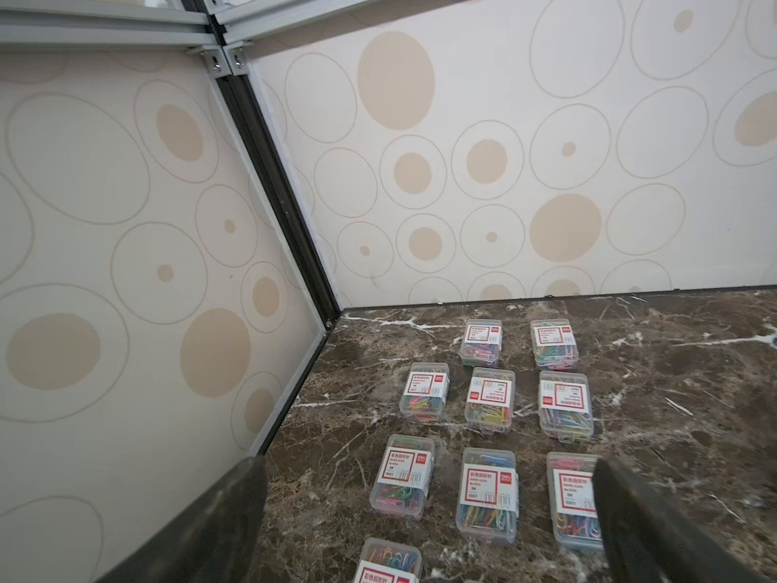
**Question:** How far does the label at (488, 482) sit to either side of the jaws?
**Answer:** right: 5.5 cm

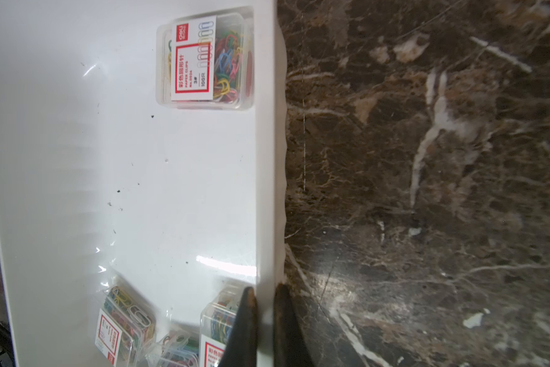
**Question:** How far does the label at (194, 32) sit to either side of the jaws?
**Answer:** left: 4.7 cm

